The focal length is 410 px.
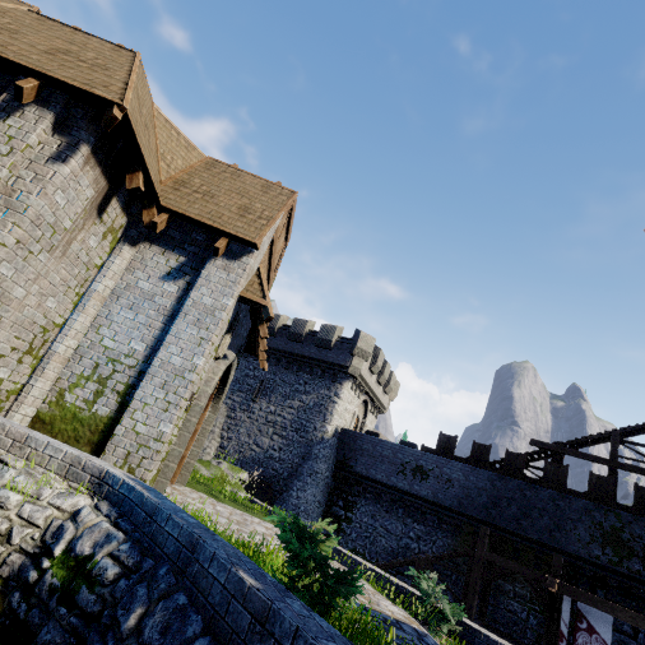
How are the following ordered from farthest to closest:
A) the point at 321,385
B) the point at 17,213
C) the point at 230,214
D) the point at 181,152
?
the point at 321,385 → the point at 181,152 → the point at 230,214 → the point at 17,213

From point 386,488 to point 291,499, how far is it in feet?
20.0

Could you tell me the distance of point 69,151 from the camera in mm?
6738

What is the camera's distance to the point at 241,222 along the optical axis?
10034 mm

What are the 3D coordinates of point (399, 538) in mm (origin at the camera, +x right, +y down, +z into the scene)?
(4514, 12767, 25175)

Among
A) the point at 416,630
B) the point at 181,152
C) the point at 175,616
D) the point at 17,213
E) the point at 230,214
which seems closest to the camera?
the point at 175,616

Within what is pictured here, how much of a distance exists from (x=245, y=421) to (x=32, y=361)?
2371 cm

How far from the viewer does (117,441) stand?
319 inches

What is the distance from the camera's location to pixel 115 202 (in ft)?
27.9

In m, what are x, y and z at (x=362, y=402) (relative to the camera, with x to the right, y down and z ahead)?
(3.22, 6.47, 34.14)

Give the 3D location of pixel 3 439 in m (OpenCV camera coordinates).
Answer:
(-5.21, 1.89, 6.57)

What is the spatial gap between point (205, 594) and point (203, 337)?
558 cm

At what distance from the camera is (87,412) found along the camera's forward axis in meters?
8.34

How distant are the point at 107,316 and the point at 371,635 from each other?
7.68 m

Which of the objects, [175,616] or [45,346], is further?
[45,346]

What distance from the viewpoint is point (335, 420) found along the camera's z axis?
28840 mm

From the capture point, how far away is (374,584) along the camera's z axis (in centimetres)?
1137

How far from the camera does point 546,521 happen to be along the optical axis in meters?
21.8

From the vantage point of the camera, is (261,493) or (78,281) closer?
(78,281)

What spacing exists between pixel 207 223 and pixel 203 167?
3.35 m

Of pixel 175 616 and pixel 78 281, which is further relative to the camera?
pixel 78 281

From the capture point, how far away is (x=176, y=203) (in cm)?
967

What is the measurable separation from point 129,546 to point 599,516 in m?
23.4
